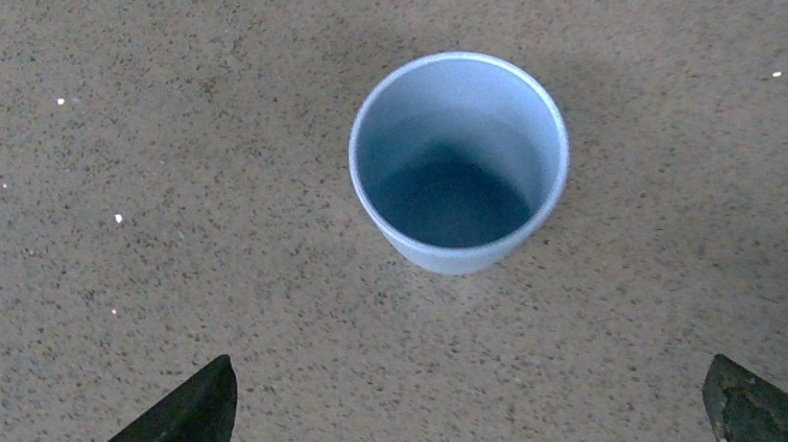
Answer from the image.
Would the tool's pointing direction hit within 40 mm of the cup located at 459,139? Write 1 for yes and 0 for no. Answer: 1
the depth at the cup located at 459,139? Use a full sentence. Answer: The range from the camera to the cup located at 459,139 is 262 mm.
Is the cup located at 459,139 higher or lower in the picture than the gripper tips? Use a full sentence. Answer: The cup located at 459,139 is higher in the picture.
